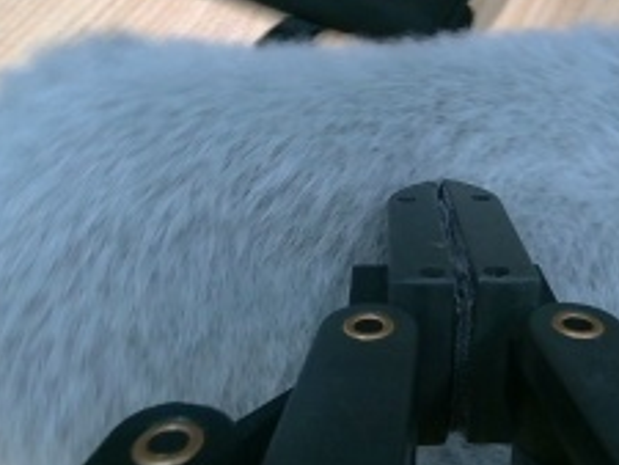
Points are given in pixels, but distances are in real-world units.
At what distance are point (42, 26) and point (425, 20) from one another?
114 mm

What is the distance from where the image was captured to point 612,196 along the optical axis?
4.45 inches

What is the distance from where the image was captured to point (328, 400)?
2.52 inches

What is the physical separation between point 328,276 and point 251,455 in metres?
0.058

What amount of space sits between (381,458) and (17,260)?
0.092 m

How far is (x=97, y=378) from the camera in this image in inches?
4.38

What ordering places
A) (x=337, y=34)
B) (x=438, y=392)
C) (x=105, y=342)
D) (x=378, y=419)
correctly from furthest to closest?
(x=337, y=34) → (x=105, y=342) → (x=438, y=392) → (x=378, y=419)

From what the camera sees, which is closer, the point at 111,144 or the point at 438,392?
the point at 438,392

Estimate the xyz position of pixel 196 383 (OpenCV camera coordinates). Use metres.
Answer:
(-0.019, 0.027, 0.110)

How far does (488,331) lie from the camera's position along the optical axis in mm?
79

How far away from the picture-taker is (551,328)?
0.071m

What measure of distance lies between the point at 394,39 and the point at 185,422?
141 mm

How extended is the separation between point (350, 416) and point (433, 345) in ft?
0.080

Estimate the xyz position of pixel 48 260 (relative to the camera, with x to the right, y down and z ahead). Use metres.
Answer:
(-0.048, 0.005, 0.121)

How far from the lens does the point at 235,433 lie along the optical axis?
0.212 feet

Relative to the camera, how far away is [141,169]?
129 mm

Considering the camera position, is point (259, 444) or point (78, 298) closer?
point (259, 444)

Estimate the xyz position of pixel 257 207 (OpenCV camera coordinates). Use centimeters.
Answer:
(-1.0, -0.5, 12.4)

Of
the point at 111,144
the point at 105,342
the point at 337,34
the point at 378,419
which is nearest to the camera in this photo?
the point at 378,419

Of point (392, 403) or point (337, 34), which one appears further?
point (337, 34)

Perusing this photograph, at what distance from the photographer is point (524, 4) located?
0.188m

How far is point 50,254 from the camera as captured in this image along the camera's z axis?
121 mm

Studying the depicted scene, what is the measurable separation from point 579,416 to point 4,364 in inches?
3.95
